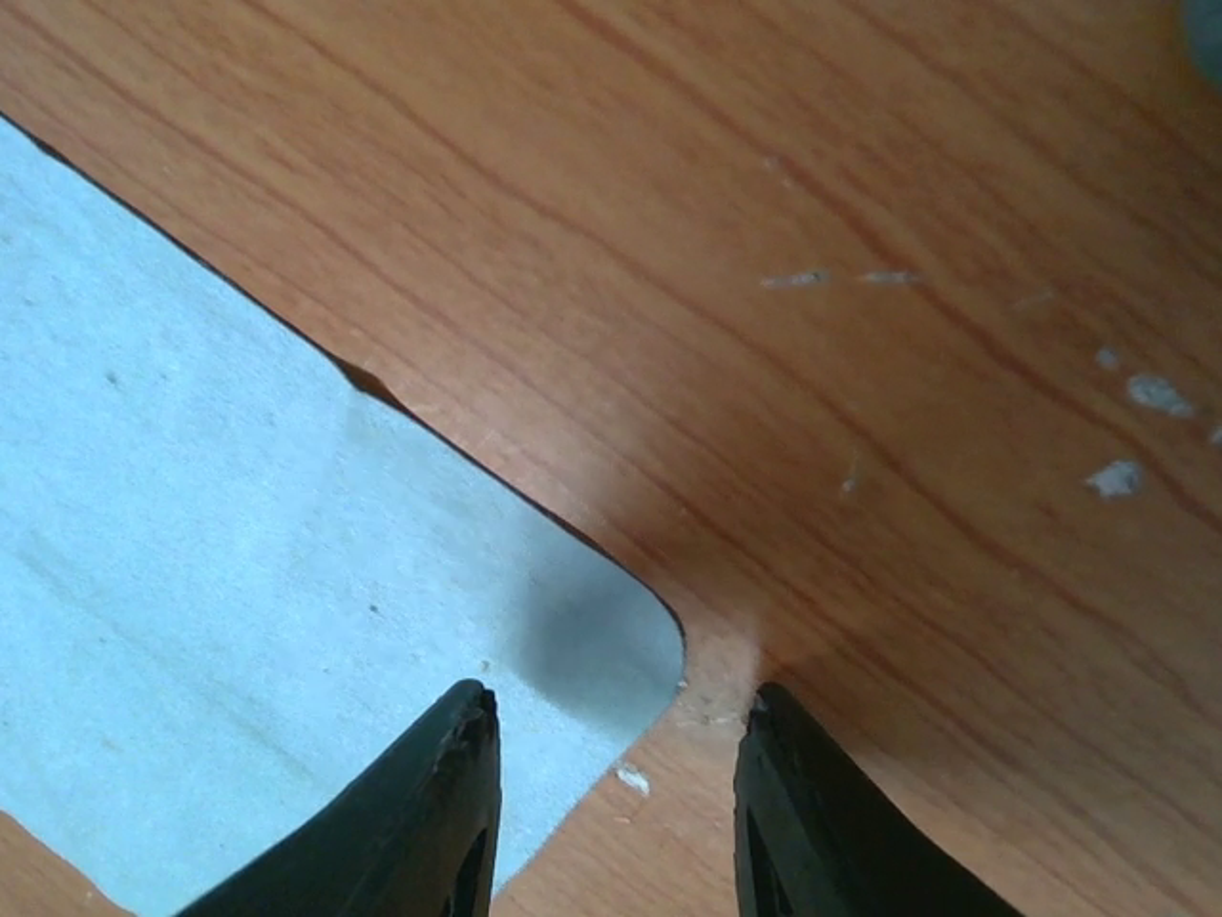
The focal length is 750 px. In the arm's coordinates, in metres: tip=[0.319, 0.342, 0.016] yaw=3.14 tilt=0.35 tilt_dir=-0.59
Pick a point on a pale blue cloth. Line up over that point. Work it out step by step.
Pale blue cloth: at (252, 564)
Spot straight below the gripper: (632, 689)
Error right in the picture ≈ -0.059 m
Error up in the picture ≈ 0.012 m
Picture right, in the arm's axes = (cos(yaw), sin(yaw)) = (cos(3.14), sin(3.14)) = (-1.000, 0.002)
Picture up, in the arm's axes = (-sin(yaw), cos(yaw)) = (-0.002, -1.000)
Move = error right × picture right + error up × picture up = -0.059 × (-1.000, 0.002) + 0.012 × (-0.002, -1.000) = (0.059, -0.012) m
Target = tip + move = (0.319, 0.342) + (0.059, -0.012) = (0.378, 0.330) m
Length of the move = √(0.059² + (-0.012)²) = 0.060 m
Lined up before the move (within 0.02 m)? 0.060 ≥ 0.02, so no
